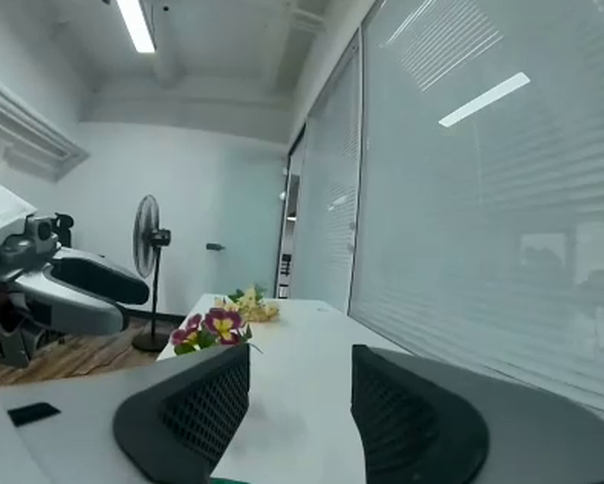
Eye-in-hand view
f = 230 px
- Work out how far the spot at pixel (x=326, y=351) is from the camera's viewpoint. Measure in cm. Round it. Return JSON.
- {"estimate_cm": 56}
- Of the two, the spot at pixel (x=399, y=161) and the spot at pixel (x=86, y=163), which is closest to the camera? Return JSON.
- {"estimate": "spot at pixel (x=399, y=161)"}
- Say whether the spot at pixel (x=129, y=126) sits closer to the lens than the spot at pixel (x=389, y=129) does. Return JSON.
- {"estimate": false}
